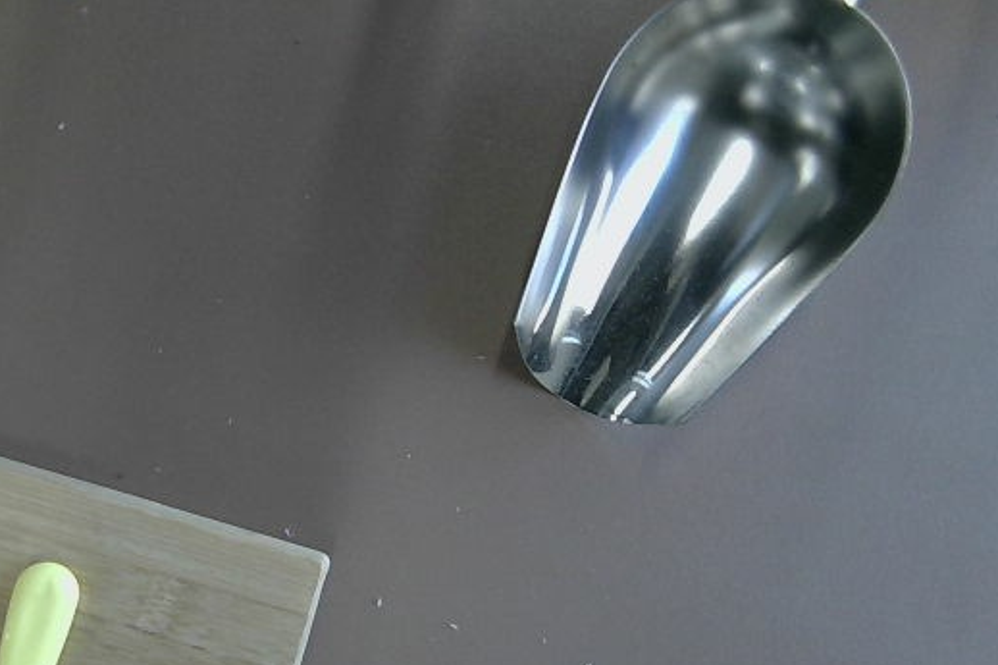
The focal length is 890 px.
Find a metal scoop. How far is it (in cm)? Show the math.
Location: (744, 141)
Endpoints: (589, 117), (849, 248)
Size in the image = √((849 - 589)² + (248 - 117)²) = 291 px
Physical size ≈ 9.4 cm
Distance = focal length × physical size / size in the image = 890 × 9.4 / 291 = 28.7 cm
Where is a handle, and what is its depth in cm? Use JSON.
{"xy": [41, 604], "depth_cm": 31.0}
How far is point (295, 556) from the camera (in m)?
0.318
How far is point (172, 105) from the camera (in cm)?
32.6
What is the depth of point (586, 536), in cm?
32.9
